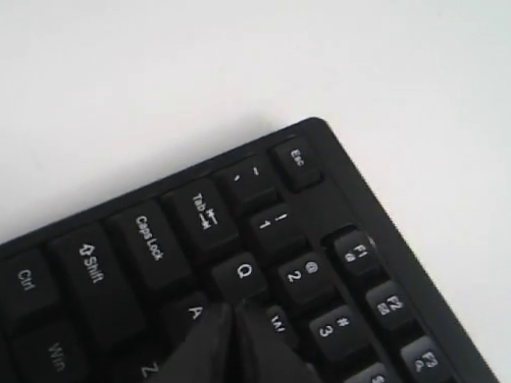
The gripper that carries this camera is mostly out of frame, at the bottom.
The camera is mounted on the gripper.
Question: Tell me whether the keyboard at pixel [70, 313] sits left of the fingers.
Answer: Yes

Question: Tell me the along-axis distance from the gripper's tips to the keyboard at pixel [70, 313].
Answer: 2.9 cm

